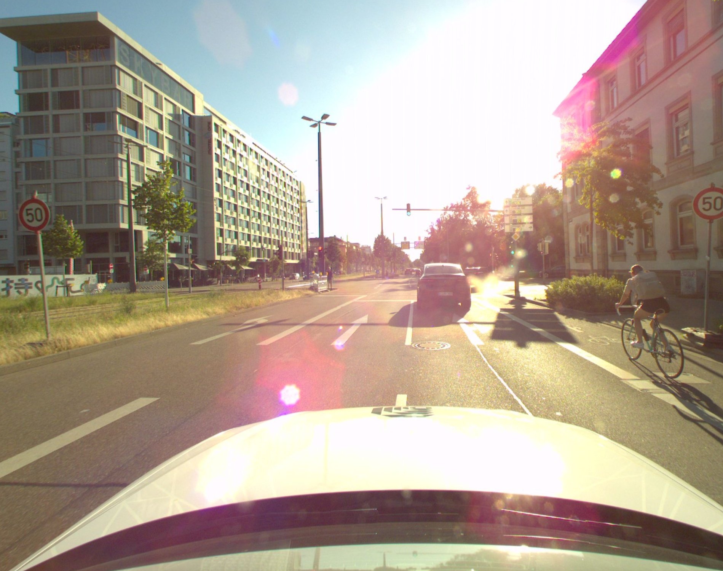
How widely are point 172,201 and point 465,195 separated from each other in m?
66.8

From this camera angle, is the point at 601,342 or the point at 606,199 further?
the point at 606,199

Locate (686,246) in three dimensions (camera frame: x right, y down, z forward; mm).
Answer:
(12974, -1510, 13470)

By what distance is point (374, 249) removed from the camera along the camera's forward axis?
62.6 m

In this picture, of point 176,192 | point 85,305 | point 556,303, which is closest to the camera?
point 556,303

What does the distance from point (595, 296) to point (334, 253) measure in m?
63.3

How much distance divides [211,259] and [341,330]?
67.4 m

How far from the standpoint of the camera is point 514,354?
6398mm

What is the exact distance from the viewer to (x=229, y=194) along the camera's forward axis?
78.2m

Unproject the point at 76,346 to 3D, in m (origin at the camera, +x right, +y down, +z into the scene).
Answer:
(-5.30, 1.12, 7.57)

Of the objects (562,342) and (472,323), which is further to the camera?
(472,323)

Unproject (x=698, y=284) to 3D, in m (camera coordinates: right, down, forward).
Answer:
(12.22, -0.03, 12.26)

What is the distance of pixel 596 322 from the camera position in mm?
9371

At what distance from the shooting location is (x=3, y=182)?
60313mm

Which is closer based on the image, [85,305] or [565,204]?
[85,305]

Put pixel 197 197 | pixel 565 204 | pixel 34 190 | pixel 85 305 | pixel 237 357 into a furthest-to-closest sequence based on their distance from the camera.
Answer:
pixel 197 197 → pixel 34 190 → pixel 565 204 → pixel 85 305 → pixel 237 357

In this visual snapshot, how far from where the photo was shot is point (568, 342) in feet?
23.5

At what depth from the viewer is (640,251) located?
1606cm

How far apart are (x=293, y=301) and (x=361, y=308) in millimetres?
5321

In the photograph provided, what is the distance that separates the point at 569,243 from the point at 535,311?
1506 centimetres

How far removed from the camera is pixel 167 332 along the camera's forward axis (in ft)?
32.0

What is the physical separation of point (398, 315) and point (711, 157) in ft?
40.7

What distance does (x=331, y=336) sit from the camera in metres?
8.59
